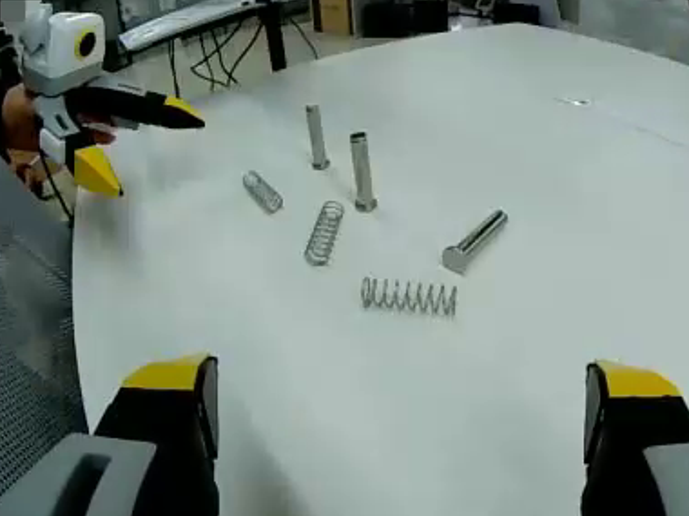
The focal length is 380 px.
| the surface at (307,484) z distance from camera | 0.144 m |
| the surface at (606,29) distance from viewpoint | 0.893 m |
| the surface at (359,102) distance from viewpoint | 0.467 m |
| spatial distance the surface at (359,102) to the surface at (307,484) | 0.442 m |
